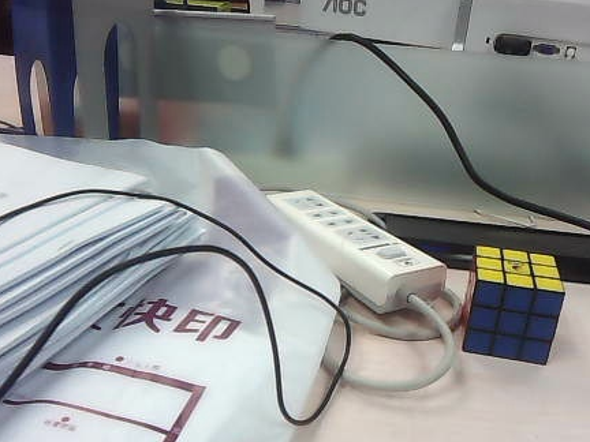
estimated depth of point (x=12, y=422) ... 12.0 inches.
depth to point (x=32, y=56) ... 22.6 inches.
3D distance between point (x=12, y=422) and point (x=258, y=370) ... 4.9 inches.
camera range to point (x=144, y=179) ... 18.1 inches.
foreground pick, point (x=288, y=44) vs point (x=374, y=272) ... Point (x=374, y=272).
which farther point (x=415, y=163) or point (x=258, y=370) ... Point (x=415, y=163).
